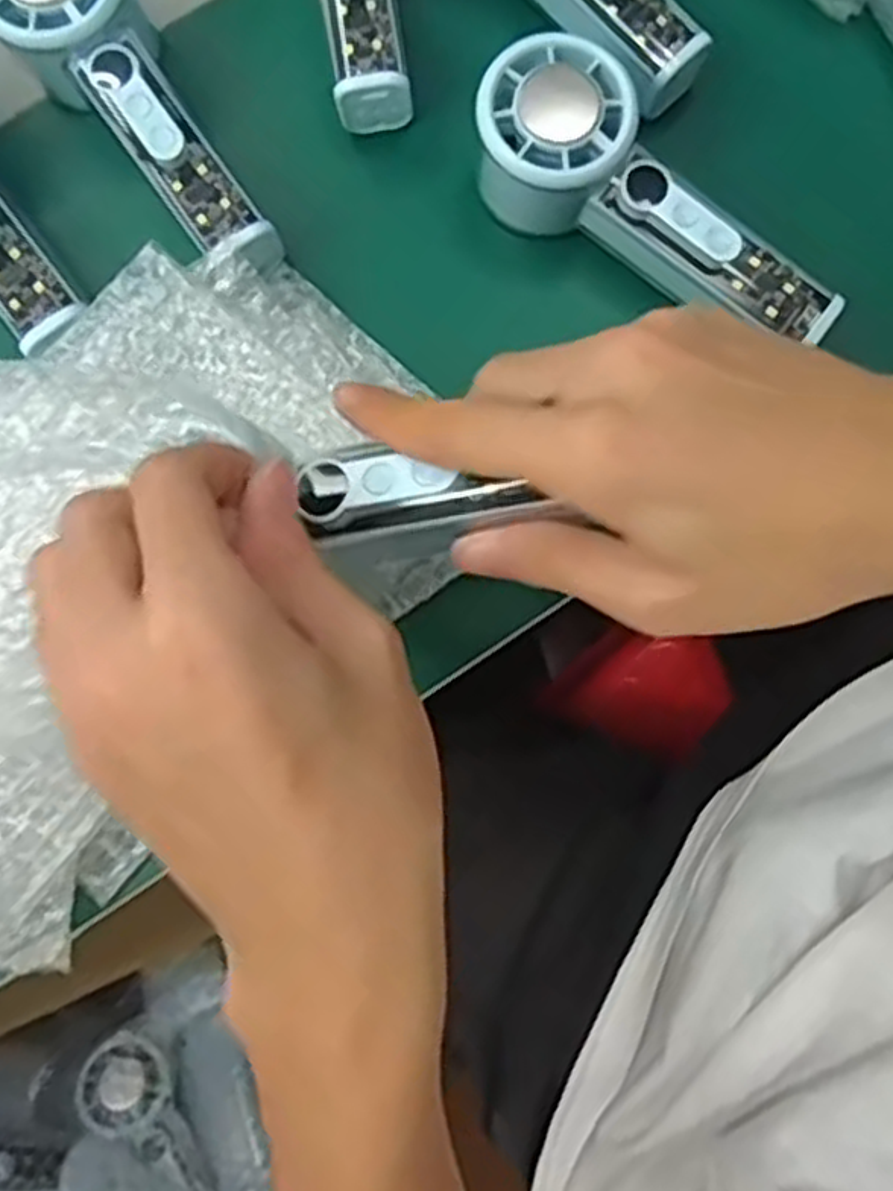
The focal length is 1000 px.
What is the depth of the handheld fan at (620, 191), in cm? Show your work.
Endpoints: (523, 38), (814, 343)
True size ≈ 16.3 cm
Size in the image = √((814 - 523)² + (343 - 38)²) = 422 px
Distance from the camera = focal length · true size / size in the image = 1000 · 16.3 / 422 = 38.6 cm
